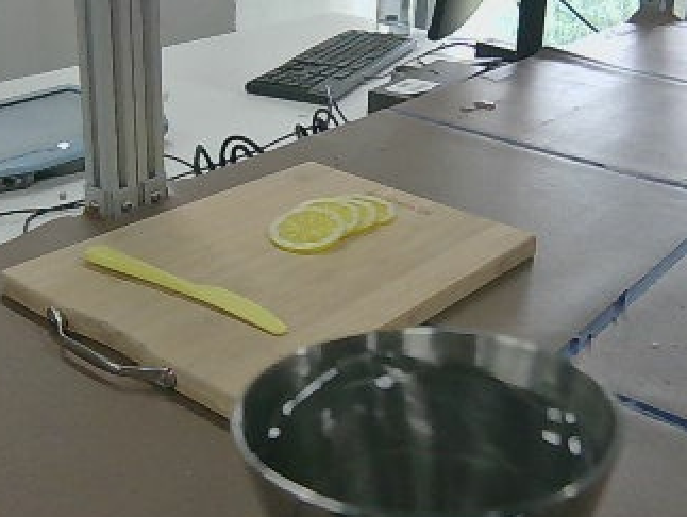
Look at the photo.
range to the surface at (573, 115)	45.1 inches
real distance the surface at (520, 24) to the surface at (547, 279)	34.3 inches
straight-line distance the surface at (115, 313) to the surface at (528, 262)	12.8 inches
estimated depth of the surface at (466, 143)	40.9 inches
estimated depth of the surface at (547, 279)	29.6 inches
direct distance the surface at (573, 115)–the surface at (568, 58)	11.5 inches
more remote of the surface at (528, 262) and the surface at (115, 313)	the surface at (528, 262)
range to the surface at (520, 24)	60.1 inches
